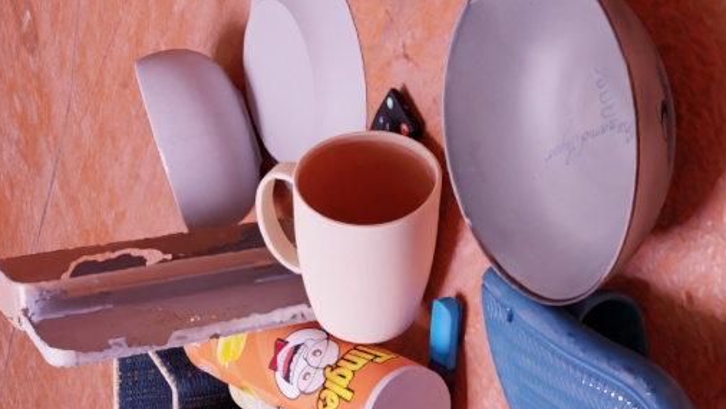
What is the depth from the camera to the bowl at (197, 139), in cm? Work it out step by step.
Edge pixels: (175, 49), (234, 223)
Real size across the line of sight ≈ 13.0 cm
Apparent size = √((234 - 175)² + (223 - 49)²) = 184 px
Focal length ≈ 1320 px
Depth = focal length · real size / apparent size = 1320 · 13.0 / 184 = 93.3 cm
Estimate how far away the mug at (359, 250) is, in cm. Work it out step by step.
Edge pixels: (357, 131), (357, 343)
Real size across the line of sight ≈ 12.3 cm
Apparent size = 343 - 131 = 212 px
Depth = focal length · real size / apparent size = 1320 · 12.3 / 212 = 76.6 cm
